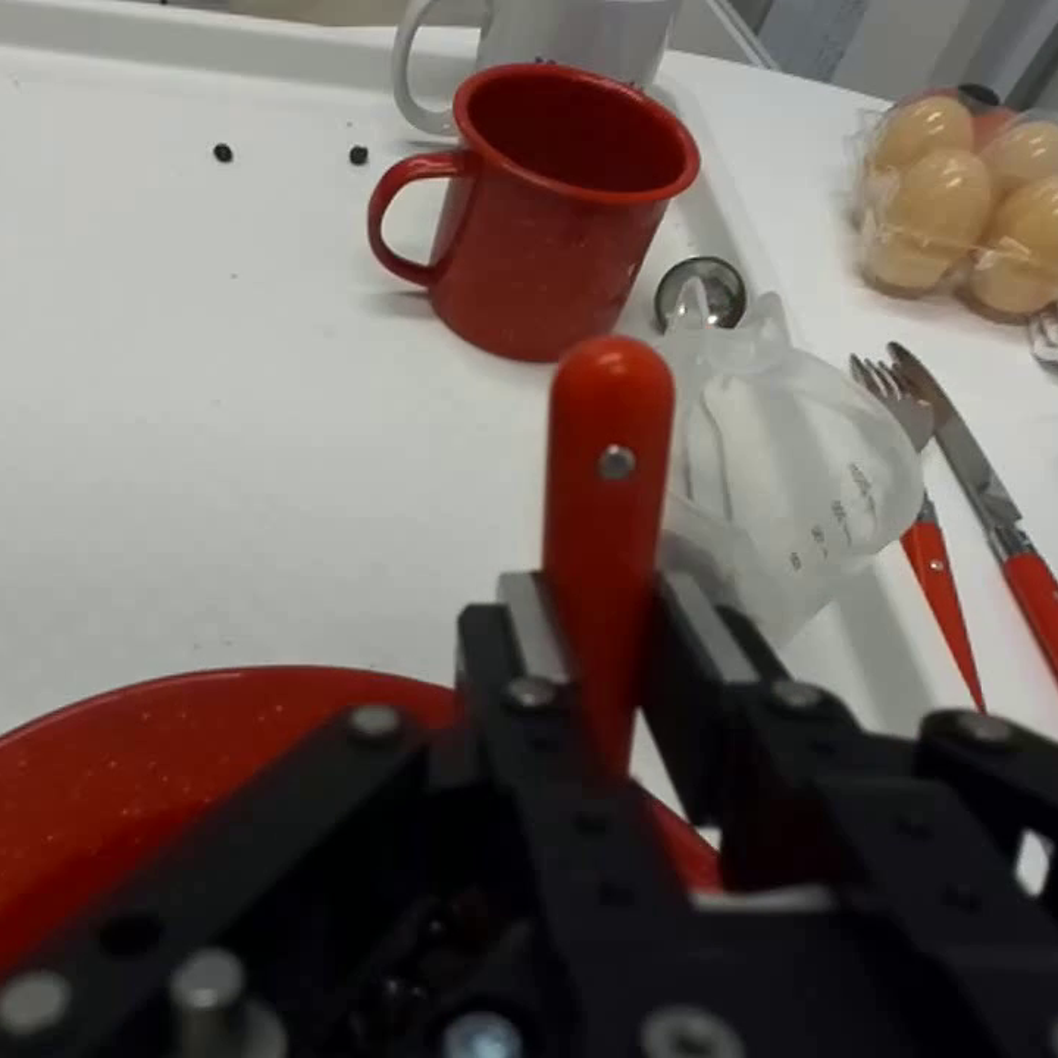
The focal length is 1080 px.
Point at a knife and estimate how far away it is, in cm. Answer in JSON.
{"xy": [1057, 617], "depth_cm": 36.5}
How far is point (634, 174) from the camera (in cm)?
41.2
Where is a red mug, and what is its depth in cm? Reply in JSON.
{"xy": [550, 221], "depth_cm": 36.7}
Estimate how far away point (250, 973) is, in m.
0.09
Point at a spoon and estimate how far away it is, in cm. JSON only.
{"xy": [610, 456], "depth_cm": 15.1}
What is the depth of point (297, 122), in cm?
49.9
